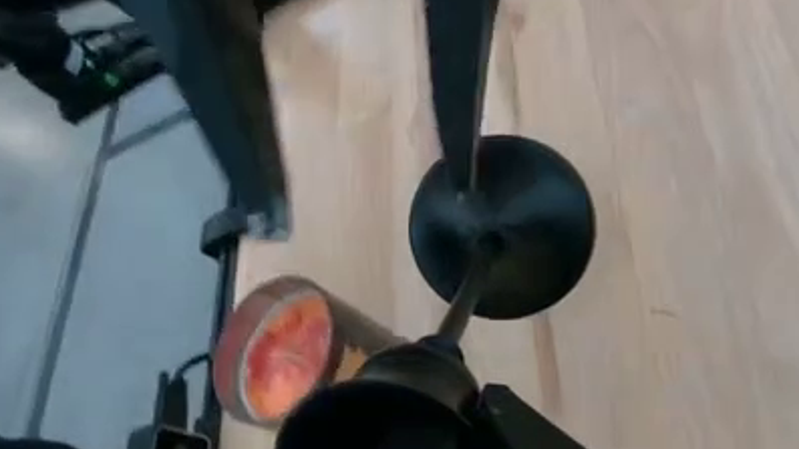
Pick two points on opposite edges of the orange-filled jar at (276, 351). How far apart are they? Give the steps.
Actual span ≈ 7.9 cm
Endpoints: (218, 393), (345, 303)
Span in pixels = √((345 - 218)² + (393 - 303)²) = 156 px
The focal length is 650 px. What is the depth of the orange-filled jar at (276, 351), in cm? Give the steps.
Distance from the camera = focal length · actual span / span in pixels = 650 · 7.9 / 156 = 32.9 cm
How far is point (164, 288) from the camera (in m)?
1.960
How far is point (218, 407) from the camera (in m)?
0.445
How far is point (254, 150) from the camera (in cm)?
12.7
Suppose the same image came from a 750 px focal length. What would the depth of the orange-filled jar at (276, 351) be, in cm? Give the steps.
Distance from the camera = focal length · actual span / span in pixels = 750 · 7.9 / 156 = 38.0 cm
